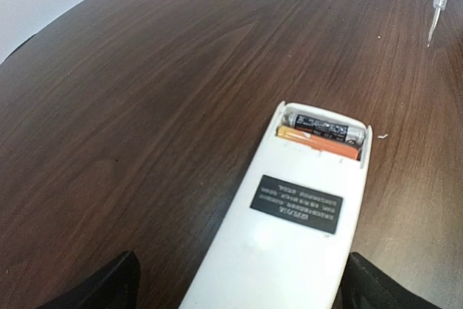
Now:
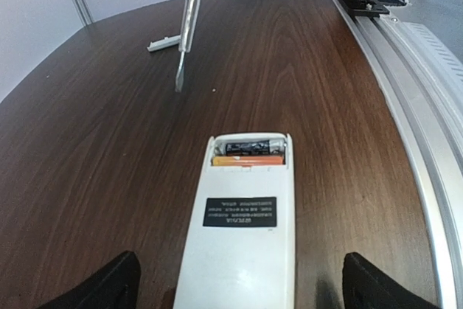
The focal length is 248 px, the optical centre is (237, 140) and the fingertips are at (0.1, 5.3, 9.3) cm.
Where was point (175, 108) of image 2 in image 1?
[342, 36]
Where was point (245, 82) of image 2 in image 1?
[407, 42]
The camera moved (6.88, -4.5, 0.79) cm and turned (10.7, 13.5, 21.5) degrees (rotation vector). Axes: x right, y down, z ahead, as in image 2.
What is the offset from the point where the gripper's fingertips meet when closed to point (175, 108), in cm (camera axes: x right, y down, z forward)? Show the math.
Match in image 1: (342, 36)
Lens distortion: too large to triangulate
Estimated depth ≈ 21.9 cm
Right of the camera ≈ -5.7 cm
Down from the camera ≈ -3.0 cm
From the fingertips = (right, down, depth) − fingertips = (-5.7, -3.0, 21.9) − (0.1, 5.3, 9.3) = (-5.8, -8.3, 12.6) cm
If I closed now, would that point be between the fingertips? no
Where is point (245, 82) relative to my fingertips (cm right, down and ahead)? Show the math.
Match in image 1: (407, 42)
Lens distortion: too large to triangulate
Estimated depth ≈ 22.8 cm
Right of the camera ≈ 0.7 cm
Down from the camera ≈ -5.5 cm
From the fingertips = (right, down, depth) − fingertips = (0.7, -5.5, 22.8) − (0.1, 5.3, 9.3) = (0.6, -10.8, 13.5) cm
If I closed now, would that point be between the fingertips? no
